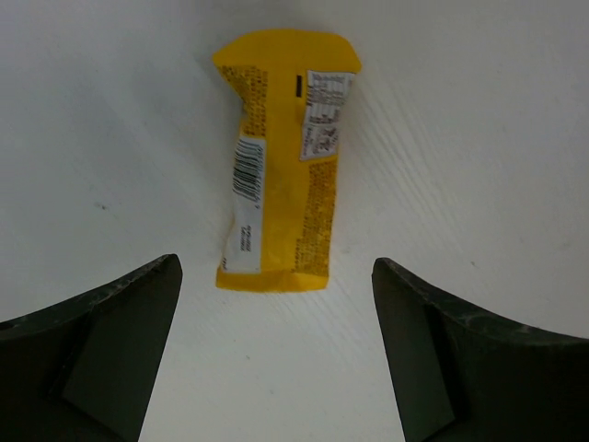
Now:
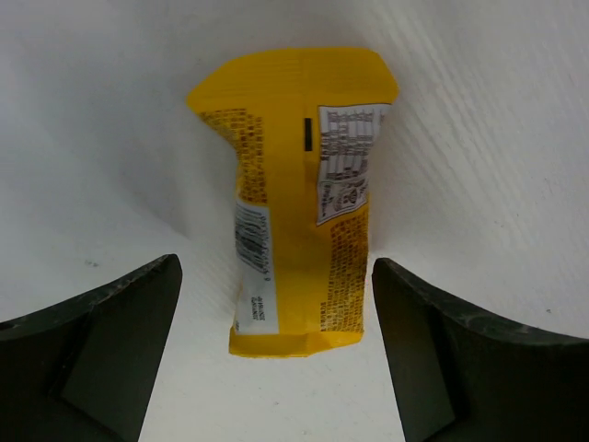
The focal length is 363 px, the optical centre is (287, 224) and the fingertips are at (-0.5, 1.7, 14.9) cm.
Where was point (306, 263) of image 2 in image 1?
[289, 195]
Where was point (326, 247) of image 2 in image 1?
[305, 182]
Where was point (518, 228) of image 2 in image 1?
[447, 188]
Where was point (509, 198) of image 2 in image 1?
[440, 162]
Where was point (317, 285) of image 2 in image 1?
[295, 219]
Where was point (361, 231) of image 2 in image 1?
[331, 176]
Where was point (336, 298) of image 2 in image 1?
[309, 235]
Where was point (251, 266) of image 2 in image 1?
[245, 197]
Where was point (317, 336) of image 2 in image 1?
[290, 276]
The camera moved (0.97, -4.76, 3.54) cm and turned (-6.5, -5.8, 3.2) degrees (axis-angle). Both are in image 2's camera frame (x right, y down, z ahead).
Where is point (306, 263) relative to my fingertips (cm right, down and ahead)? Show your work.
In image 1: (289, 195)
Lens distortion: small
With the camera's turn undone = (289, 195) rotated by (6.5, 5.8, -3.2) degrees = (323, 152)
Shift in y = 152 - 263 = -111 px
Pixels from centre = 152 - 224 = -72 px
Depth = (focal length · move down - pixels from centre · move ahead) / shift = (363 · (-4.76) - (-72) · 3.54) / (-111) = (-1727.88 - (-254.88)) / (-111) = -1473 / (-111) = 13.3 cm
Right of the camera = (x - centre x) · depth / focal length = (306 - 287) · 13.3 / 363 = 0.7 cm
Down from the camera = (y - centre y) · depth / focal length = (263 - 224) · 13.3 / 363 = 1.4 cm
Offset = (right, down, depth) - fingertips = (0.7, 1.4, 13.3) - (-0.5, 1.7, 14.9) = (1.2, -0.3, -1.6) cm
If I closed now, would that point be between the fingertips? maybe
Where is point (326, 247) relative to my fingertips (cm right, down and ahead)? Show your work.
In image 1: (305, 182)
Lens distortion: small
With the camera's turn undone = (305, 182) rotated by (6.5, 5.8, -3.2) degrees = (339, 137)
Shift in y = 137 - 247 = -110 px
Pixels from centre = 137 - 224 = -87 px
Depth = (focal length · move down - pixels from centre · move ahead) / shift = (363 · (-4.76) - (-87) · 3.54) / (-110) = (-1727.88 - (-307.98)) / (-110) = -1419.9 / (-110) = 12.9 cm
Right of the camera = (x - centre x) · depth / focal length = (326 - 287) · 12.9 / 363 = 1.4 cm
Down from the camera = (y - centre y) · depth / focal length = (247 - 224) · 12.9 / 363 = 0.8 cm
Offset = (right, down, depth) - fingertips = (1.4, 0.8, 12.9) - (-0.5, 1.7, 14.9) = (1.9, -0.9, -2.0) cm
If I closed now, would that point be between the fingertips? no
